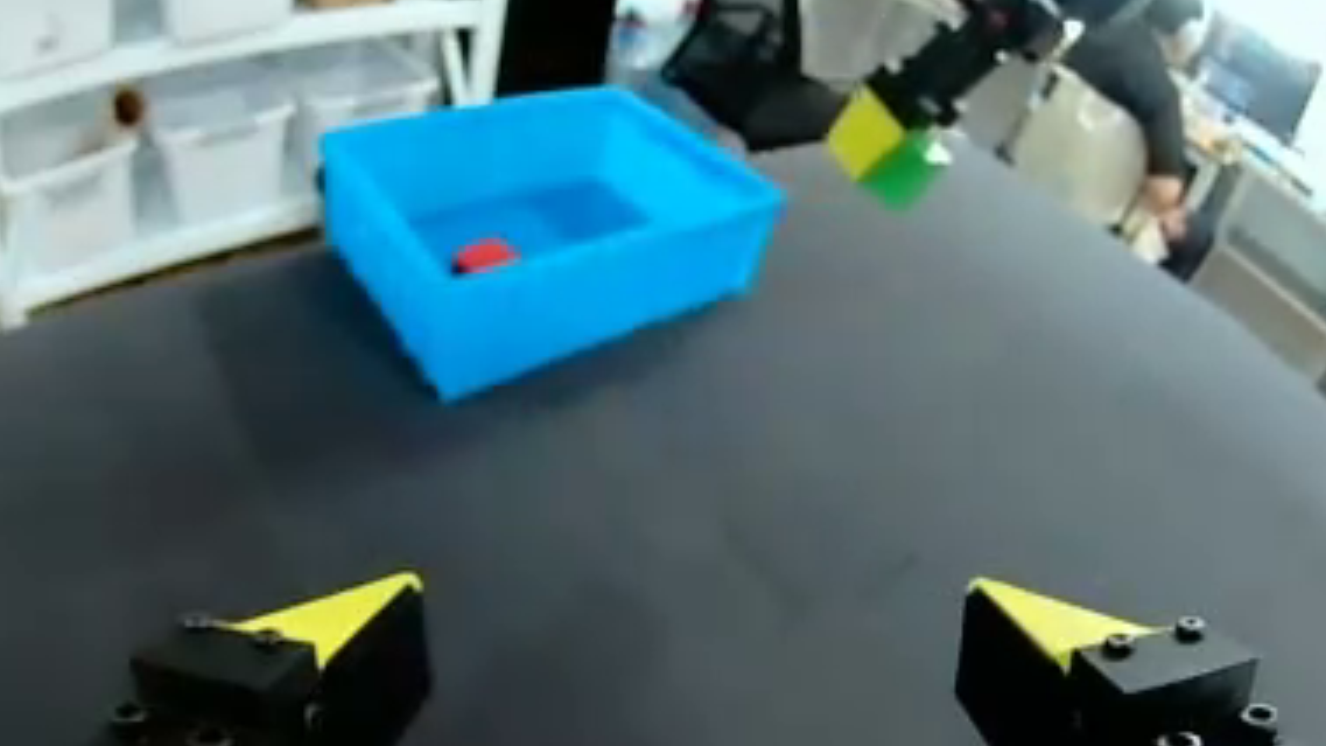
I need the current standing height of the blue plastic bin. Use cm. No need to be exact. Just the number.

7

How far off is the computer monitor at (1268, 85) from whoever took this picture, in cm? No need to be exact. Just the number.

209

